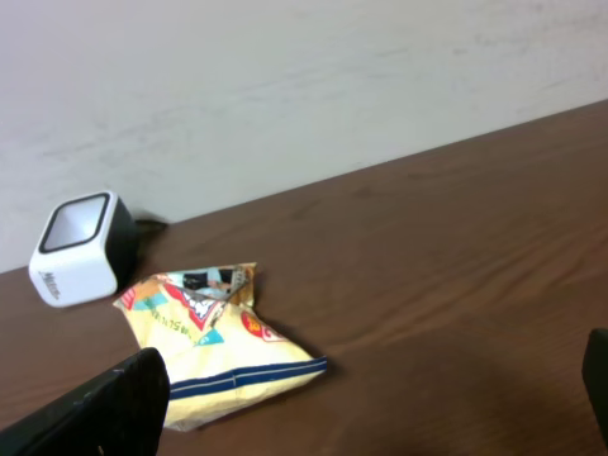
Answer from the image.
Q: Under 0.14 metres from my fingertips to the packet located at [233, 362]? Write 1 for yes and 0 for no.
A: 0
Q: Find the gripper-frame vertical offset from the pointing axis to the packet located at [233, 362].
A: 0.123 metres down
